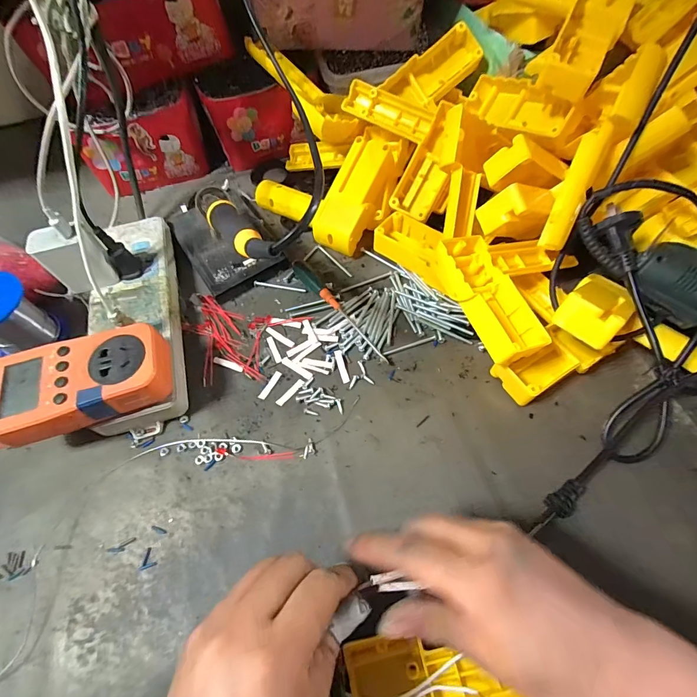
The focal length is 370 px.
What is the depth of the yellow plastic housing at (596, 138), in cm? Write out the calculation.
Edges: (661, 47), (539, 246)
True size across the view ≈ 18.8 cm
Size in pixels = √((661 - 539)² + (246 - 47)²) = 233 px
Depth = focal length · true size / size in pixels = 370 · 18.8 / 233 = 29.9 cm
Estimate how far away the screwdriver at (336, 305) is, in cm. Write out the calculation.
Edges: (293, 263), (388, 364)
True size across the view ≈ 13.7 cm
Size in pixels = √((388 - 293)² + (364 - 263)²) = 139 px
Depth = focal length · true size / size in pixels = 370 · 13.7 / 139 = 36.5 cm
